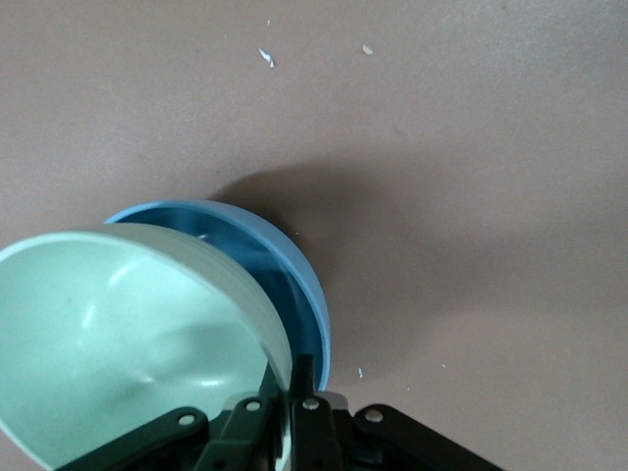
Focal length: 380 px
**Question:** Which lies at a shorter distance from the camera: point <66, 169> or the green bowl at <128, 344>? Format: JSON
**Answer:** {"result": "green bowl at <128, 344>"}

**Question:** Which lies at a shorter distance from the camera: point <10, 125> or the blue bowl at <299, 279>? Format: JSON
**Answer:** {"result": "blue bowl at <299, 279>"}

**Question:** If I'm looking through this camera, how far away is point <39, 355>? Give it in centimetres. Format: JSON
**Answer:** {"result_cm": 16.3}

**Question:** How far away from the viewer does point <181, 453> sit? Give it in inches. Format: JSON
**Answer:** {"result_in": 4.1}

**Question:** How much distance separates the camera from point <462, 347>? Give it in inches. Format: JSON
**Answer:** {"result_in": 8.3}

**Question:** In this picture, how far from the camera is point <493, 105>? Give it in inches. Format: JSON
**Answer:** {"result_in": 6.6}

